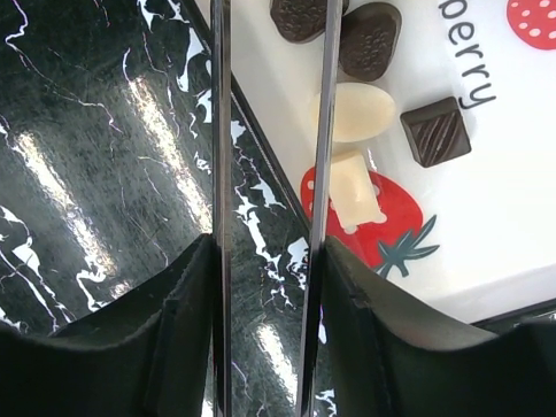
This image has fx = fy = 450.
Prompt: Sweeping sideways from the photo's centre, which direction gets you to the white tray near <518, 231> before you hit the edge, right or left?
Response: right

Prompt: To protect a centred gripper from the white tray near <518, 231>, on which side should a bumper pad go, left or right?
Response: right

